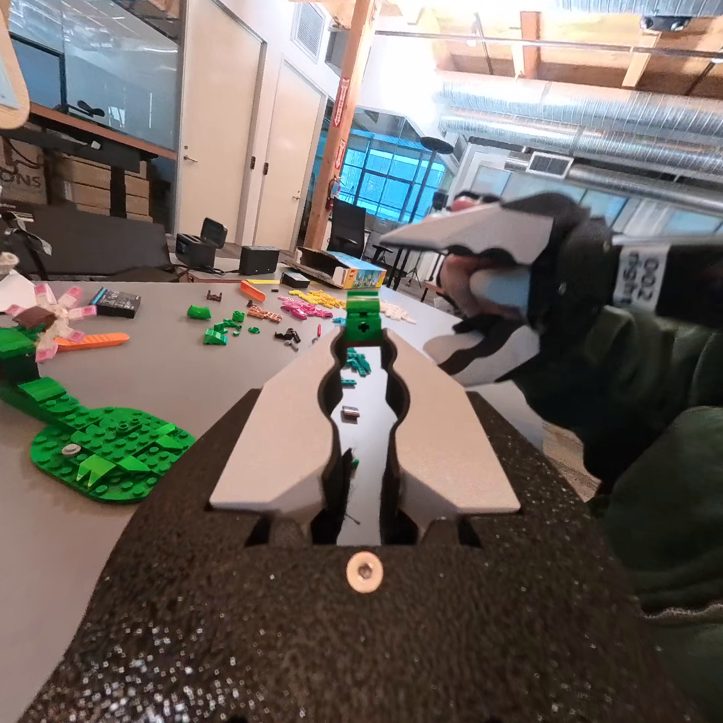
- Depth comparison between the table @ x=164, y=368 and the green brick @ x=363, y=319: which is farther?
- The table is further away.
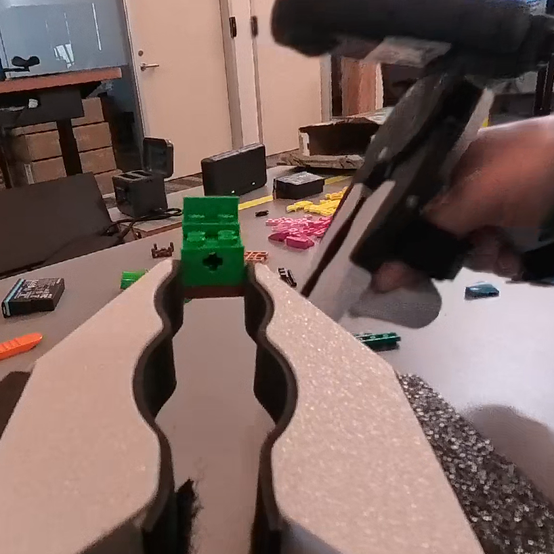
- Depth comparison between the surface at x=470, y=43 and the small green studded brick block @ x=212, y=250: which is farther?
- The surface at x=470, y=43 is further away.
